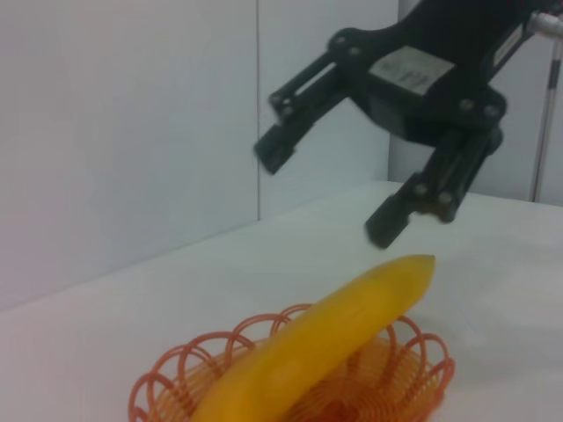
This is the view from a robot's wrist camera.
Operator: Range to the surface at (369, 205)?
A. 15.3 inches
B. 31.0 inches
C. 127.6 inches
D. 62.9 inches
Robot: B
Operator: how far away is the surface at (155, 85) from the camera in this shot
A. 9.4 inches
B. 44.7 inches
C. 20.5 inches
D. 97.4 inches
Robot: C
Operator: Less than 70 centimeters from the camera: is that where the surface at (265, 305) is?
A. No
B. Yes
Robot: B
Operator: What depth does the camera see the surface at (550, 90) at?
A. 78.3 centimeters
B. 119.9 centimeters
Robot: A
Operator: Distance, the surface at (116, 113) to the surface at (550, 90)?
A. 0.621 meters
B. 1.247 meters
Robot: A
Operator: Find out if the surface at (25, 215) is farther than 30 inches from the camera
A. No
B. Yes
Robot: A
